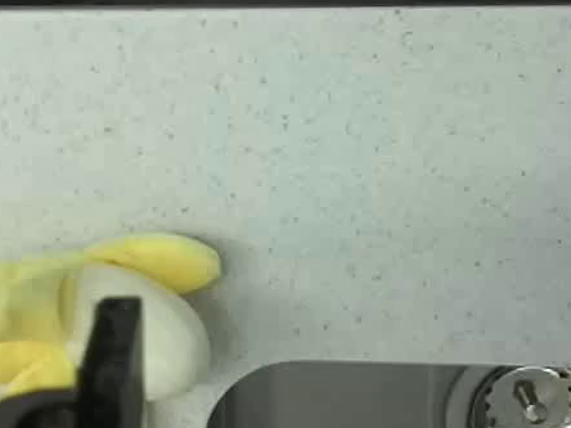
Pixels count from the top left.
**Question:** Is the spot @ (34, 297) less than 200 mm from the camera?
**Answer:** Nope.

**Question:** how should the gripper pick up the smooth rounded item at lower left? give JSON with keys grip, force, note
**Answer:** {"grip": "pinch across the rounded sides", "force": "gentle", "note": "close slowly, the smooth curved surface could slip"}

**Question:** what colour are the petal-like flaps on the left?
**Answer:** yellow

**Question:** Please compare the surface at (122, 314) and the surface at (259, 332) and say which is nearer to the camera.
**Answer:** surface at (122, 314)

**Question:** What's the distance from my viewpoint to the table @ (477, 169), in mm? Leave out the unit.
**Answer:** 391

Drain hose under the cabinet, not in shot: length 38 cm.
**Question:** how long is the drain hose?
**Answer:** 38 cm

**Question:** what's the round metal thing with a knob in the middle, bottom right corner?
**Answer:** It's a sink drain strainer.

